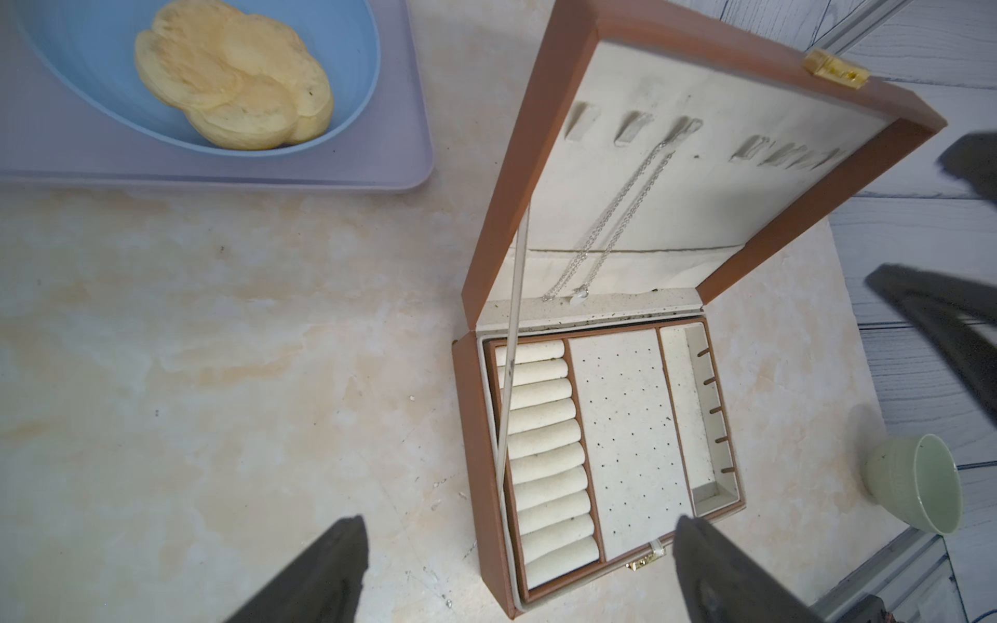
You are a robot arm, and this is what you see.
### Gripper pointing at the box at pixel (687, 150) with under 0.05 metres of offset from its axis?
Nope

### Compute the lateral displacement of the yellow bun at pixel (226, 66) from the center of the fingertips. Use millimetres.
Left: 176 millimetres

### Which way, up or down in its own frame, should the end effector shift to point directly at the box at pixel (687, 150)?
Up

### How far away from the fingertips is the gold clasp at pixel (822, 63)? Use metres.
0.185 metres

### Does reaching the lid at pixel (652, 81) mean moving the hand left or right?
Right

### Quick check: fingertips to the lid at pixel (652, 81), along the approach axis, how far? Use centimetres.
8.5 centimetres

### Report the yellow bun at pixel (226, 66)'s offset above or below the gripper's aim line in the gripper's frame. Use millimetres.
Up: 127 millimetres

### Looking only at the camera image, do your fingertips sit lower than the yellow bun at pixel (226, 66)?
Yep

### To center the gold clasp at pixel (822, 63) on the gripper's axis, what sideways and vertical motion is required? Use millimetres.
Right: 114 millimetres and up: 112 millimetres

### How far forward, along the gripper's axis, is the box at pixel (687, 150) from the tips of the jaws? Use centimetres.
11.6 centimetres

